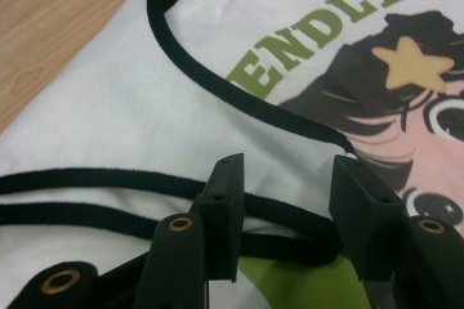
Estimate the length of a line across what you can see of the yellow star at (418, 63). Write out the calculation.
Physical size ≈ 3.3 cm
Endpoints: (384, 62), (452, 64)
Apparent size = √((452 - 384)² + (64 - 62)²) = 68 px
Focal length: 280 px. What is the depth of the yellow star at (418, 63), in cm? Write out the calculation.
Distance = focal length · physical size / apparent size = 280 · 3.3 / 68 = 13.6 cm
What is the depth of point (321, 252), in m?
0.107
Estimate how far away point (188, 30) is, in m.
0.159
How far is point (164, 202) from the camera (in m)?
0.108
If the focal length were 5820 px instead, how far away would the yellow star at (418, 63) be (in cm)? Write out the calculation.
Distance = focal length · physical size / apparent size = 5820 · 3.3 / 68 = 282.4 cm
